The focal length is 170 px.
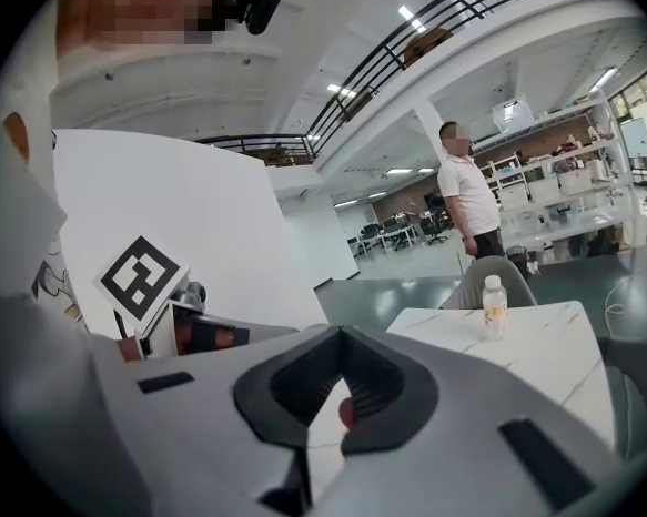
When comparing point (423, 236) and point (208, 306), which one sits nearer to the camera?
point (208, 306)

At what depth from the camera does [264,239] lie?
4.097ft

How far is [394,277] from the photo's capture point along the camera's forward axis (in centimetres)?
330.5

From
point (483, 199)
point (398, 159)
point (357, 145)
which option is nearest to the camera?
point (483, 199)

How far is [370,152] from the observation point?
2.848 metres

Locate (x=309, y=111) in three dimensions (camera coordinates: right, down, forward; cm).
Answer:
(-50.6, -416.8, 380.5)

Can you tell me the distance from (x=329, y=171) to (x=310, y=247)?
200.1cm

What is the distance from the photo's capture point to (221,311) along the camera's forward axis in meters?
0.958

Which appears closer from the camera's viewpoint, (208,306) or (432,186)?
(208,306)

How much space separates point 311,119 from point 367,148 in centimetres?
283.6

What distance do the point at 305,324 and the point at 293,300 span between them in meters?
0.231

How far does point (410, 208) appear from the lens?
5.179 meters

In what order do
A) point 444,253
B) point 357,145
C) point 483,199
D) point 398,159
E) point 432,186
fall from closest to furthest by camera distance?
point 483,199
point 357,145
point 444,253
point 398,159
point 432,186

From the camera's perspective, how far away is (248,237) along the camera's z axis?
3.813 feet

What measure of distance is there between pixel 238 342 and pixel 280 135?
406.2 centimetres

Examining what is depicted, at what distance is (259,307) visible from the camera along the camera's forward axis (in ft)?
3.770

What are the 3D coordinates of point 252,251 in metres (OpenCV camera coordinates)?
(-0.511, -0.048, 1.170)

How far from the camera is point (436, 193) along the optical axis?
465.2 cm

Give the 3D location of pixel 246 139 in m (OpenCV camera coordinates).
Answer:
(-1.541, -2.279, 2.697)

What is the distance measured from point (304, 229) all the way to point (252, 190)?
3.178 meters

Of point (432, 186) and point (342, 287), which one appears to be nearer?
point (342, 287)

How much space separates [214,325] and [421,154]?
17.413ft

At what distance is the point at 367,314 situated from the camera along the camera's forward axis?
90.10 inches
